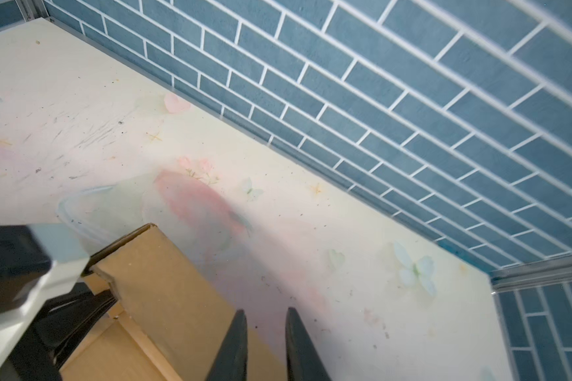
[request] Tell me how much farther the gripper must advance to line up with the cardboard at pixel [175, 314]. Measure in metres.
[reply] 0.04
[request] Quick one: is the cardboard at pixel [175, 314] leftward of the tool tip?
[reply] yep
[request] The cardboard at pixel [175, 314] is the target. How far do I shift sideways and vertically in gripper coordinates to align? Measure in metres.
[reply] 0.06 left, 0.05 down
